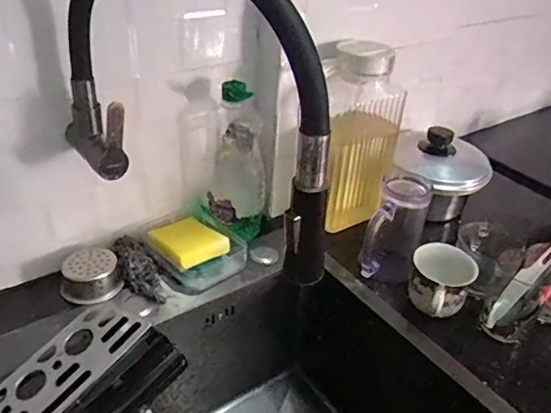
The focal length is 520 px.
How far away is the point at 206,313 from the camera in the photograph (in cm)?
64.4

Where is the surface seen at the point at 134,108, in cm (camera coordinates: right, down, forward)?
(-17.0, -11.8, 62.0)

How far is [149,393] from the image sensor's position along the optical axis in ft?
1.77

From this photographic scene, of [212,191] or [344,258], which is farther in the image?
[344,258]

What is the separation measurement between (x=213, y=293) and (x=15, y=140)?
28.5 cm

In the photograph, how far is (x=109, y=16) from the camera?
0.56 metres

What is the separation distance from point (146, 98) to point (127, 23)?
90 mm

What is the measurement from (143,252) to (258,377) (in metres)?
0.25

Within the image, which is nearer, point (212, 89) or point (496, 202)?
point (212, 89)

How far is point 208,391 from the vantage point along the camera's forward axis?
70.1 cm

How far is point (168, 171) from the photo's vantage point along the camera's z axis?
683mm

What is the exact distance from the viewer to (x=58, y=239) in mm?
633

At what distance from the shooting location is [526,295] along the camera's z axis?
579 mm

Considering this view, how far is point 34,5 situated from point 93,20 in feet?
0.23

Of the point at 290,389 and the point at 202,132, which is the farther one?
the point at 290,389

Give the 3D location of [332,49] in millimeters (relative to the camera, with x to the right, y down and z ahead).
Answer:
(76, -209, 685)

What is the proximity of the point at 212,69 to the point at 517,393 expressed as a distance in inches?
19.95

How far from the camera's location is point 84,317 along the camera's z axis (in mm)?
530

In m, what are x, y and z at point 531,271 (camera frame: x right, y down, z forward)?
(0.292, 0.074, 0.589)

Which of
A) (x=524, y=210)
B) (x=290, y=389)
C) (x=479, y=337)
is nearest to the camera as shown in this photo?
(x=479, y=337)

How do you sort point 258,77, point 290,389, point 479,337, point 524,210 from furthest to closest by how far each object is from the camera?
point 524,210 > point 290,389 > point 258,77 > point 479,337

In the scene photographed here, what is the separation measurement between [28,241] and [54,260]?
0.04 meters

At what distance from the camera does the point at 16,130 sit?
1.787 ft
